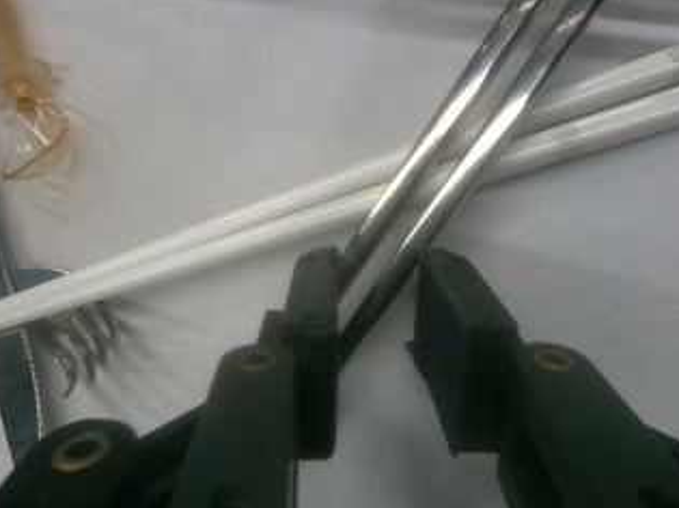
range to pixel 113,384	5.3 inches
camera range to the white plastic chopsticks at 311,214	4.4 inches
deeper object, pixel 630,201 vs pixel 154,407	pixel 154,407
